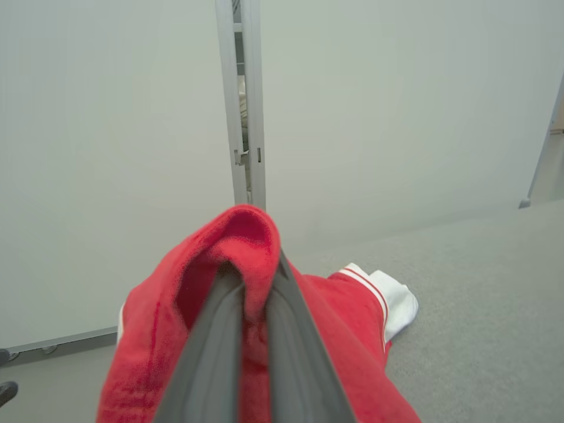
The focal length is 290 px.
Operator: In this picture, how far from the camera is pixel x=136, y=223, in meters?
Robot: 0.648
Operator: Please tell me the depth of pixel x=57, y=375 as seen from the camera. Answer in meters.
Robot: 0.680
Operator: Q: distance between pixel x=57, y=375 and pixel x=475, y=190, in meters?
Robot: 1.305
